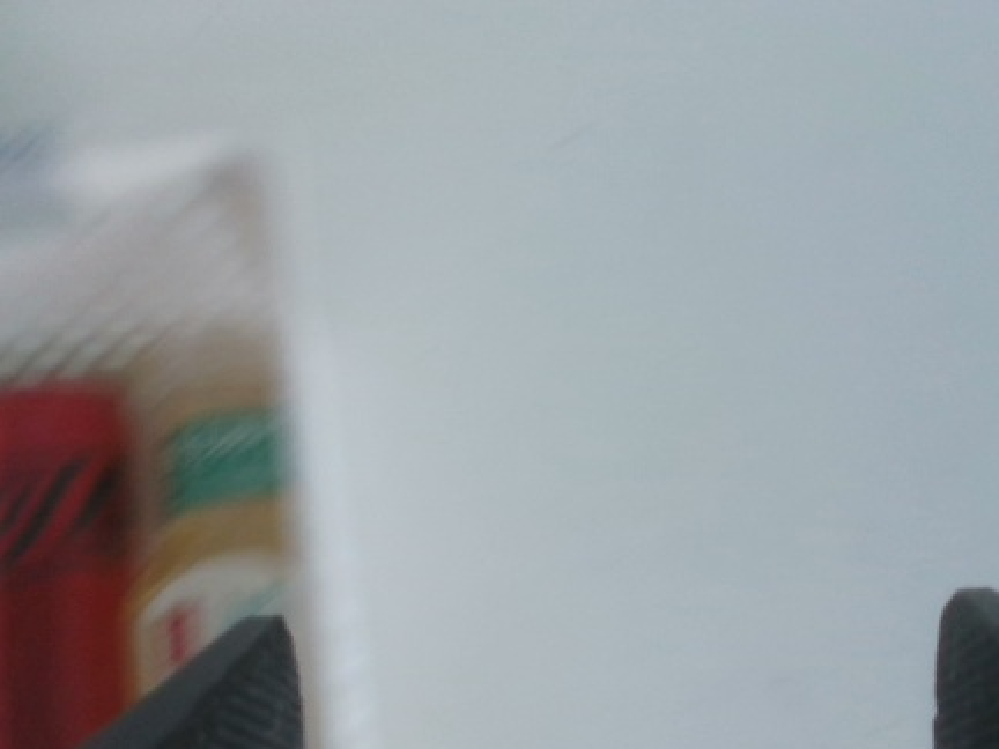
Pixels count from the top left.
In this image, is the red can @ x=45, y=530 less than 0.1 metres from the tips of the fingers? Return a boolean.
false

